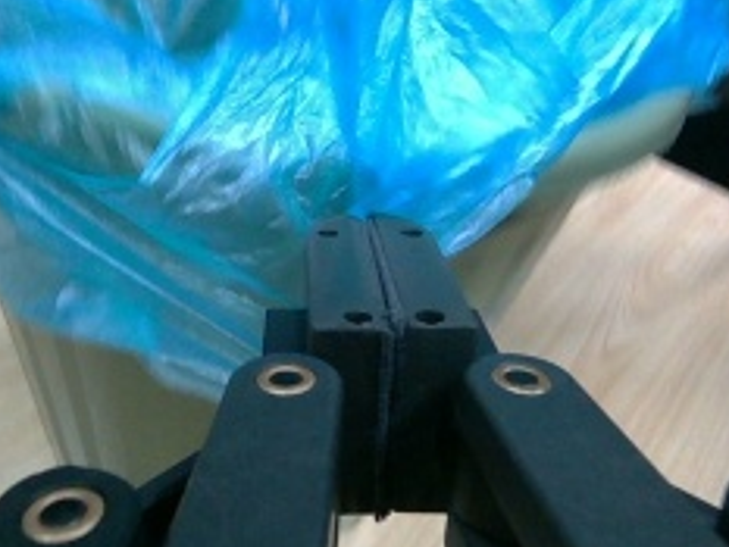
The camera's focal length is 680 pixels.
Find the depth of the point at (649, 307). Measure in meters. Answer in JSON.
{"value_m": 0.415}
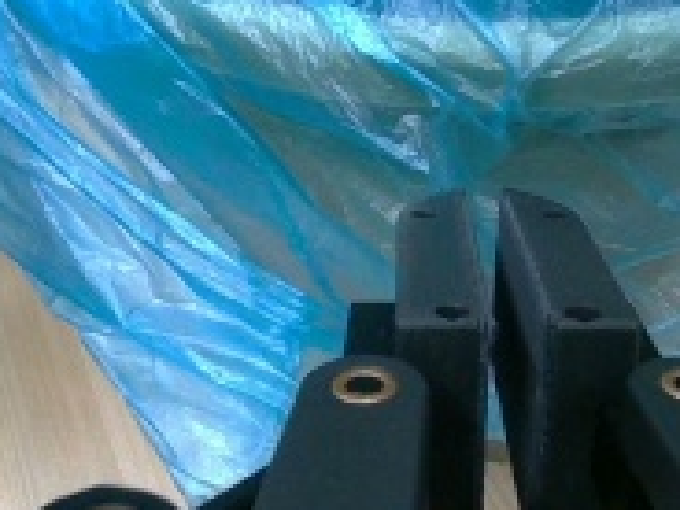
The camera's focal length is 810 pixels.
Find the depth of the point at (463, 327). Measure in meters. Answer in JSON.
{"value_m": 0.076}
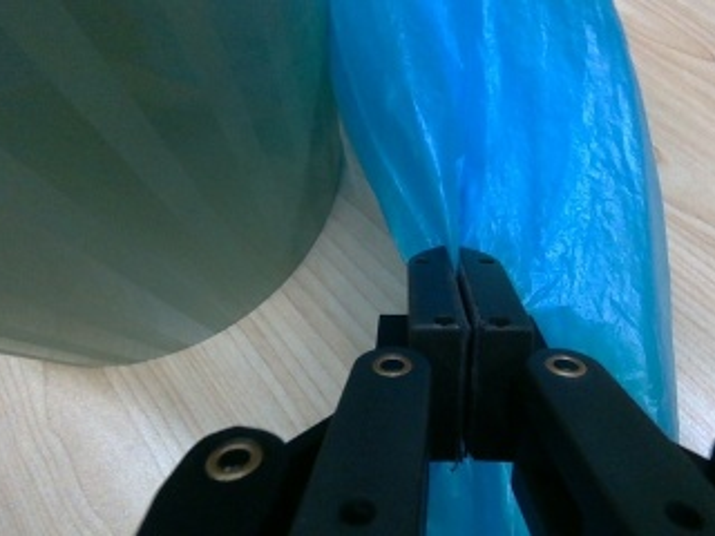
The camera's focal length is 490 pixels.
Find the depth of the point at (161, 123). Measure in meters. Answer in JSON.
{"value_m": 0.104}
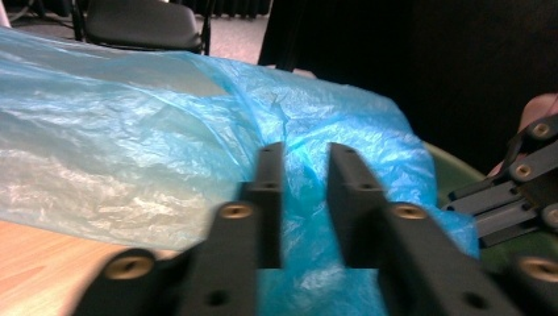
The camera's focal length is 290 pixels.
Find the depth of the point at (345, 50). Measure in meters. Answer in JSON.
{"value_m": 1.399}
